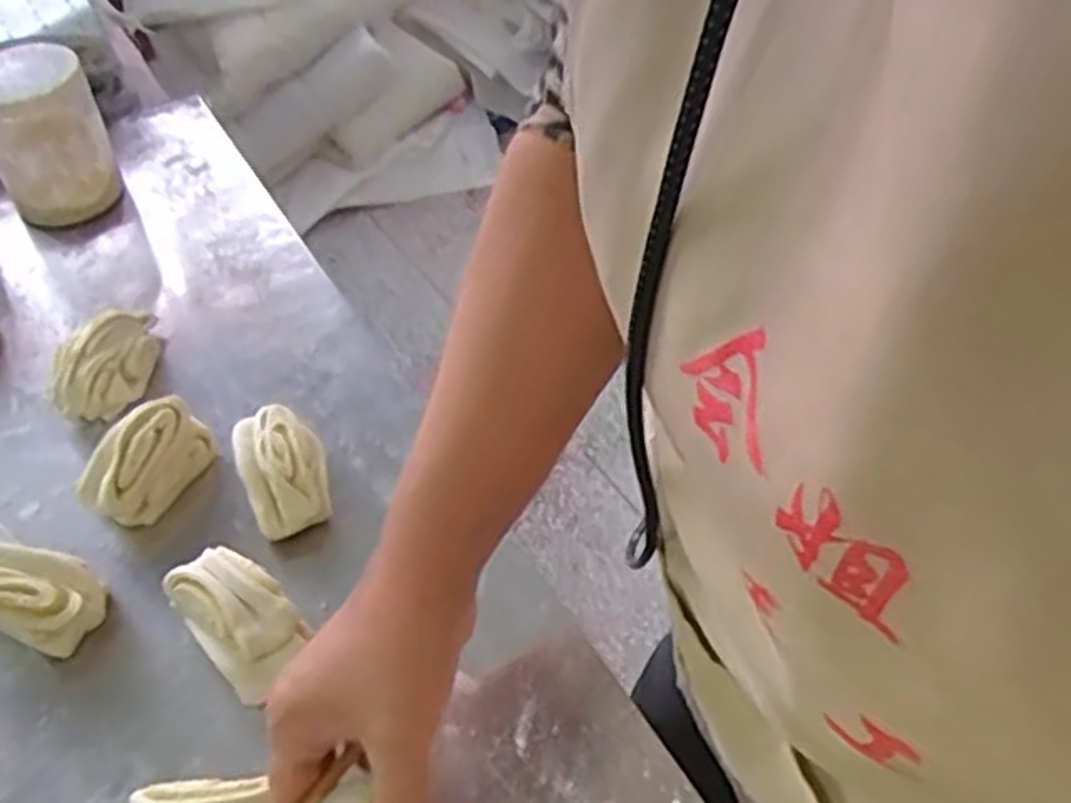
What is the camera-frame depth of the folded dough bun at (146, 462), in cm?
64.0
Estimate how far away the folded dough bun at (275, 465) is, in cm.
62.9
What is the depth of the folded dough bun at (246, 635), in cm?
56.2
